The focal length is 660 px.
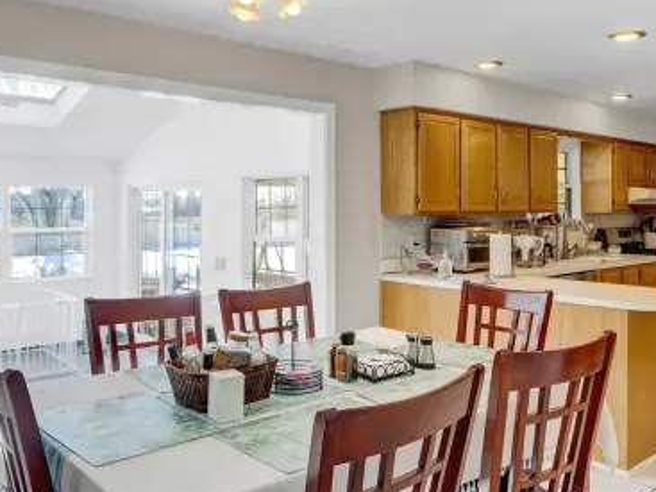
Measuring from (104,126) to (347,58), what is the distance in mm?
3442

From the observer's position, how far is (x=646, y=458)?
3.41 meters

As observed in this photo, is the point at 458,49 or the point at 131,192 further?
the point at 131,192

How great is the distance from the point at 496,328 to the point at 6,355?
17.5 ft

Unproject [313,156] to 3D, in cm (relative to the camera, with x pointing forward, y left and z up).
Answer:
(443, 9, 60)

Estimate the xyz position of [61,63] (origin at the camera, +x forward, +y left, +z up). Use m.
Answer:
(3.23, 1.27, 0.88)

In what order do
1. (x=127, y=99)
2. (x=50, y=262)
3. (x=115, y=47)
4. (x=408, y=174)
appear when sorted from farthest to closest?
1. (x=50, y=262)
2. (x=127, y=99)
3. (x=408, y=174)
4. (x=115, y=47)

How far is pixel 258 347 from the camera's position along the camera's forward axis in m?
2.49

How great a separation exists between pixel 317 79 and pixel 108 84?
1.37 m

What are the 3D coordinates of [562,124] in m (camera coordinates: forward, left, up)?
(5.45, -1.98, 1.03)

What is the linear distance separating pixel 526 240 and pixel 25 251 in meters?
5.27

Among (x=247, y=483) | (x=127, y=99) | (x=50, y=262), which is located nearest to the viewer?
(x=247, y=483)

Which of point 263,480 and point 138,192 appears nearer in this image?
point 263,480

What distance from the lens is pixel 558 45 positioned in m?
3.83

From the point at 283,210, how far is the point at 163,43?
2452mm

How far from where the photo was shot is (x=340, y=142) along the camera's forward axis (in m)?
4.39

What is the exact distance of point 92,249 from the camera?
7.69m

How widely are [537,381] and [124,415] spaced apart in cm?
117

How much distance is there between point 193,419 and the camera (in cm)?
195

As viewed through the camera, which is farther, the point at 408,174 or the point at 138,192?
the point at 138,192

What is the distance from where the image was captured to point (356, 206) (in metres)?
4.49

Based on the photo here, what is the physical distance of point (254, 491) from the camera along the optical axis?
1.49m

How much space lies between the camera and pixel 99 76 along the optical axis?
11.0 feet
